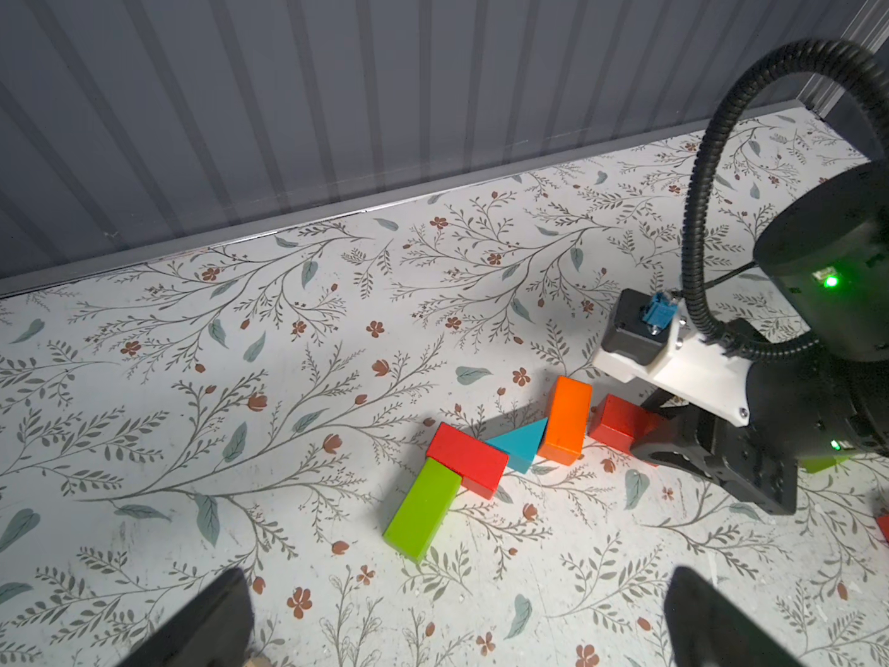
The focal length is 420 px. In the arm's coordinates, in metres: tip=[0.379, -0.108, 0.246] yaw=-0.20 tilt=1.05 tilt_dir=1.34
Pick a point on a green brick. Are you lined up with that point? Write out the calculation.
Green brick: at (412, 530)
Going straight down, the gripper lands at: (436, 626)
Offset right in the picture: about -0.018 m
Offset up in the picture: about 0.052 m
Picture right, in the arm's axes = (cos(yaw), sin(yaw)) = (cos(-0.20), sin(-0.20)) = (0.980, -0.199)
Picture up, in the arm's axes = (-sin(yaw), cos(yaw)) = (0.199, 0.980)
Move = offset right * picture right + offset up * picture up = -0.018 * (0.980, -0.199) + 0.052 * (0.199, 0.980) = (-0.007, 0.055) m
New position = tip + move = (0.379, -0.108) + (-0.007, 0.055) = (0.372, -0.053) m
Distance to move = sqrt((-0.007)^2 + 0.055^2) = 0.055 m
Lined up (within 0.02 m)? 0.055 >= 0.02, so no
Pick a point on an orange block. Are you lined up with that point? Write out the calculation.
Orange block: at (571, 393)
Going straight down, the gripper lands at: (436, 626)
Offset right in the picture: about 0.108 m
Offset up in the picture: about 0.151 m
Picture right, in the arm's axes = (cos(yaw), sin(yaw)) = (cos(-0.20), sin(-0.20)) = (0.980, -0.199)
Picture up, in the arm's axes = (-sin(yaw), cos(yaw)) = (0.199, 0.980)
Move = offset right * picture right + offset up * picture up = 0.108 * (0.980, -0.199) + 0.151 * (0.199, 0.980) = (0.136, 0.126) m
New position = tip + move = (0.379, -0.108) + (0.136, 0.126) = (0.515, 0.018) m
Distance to move = sqrt(0.136^2 + 0.126^2) = 0.185 m
Lined up (within 0.02 m)? 0.185 >= 0.02, so no
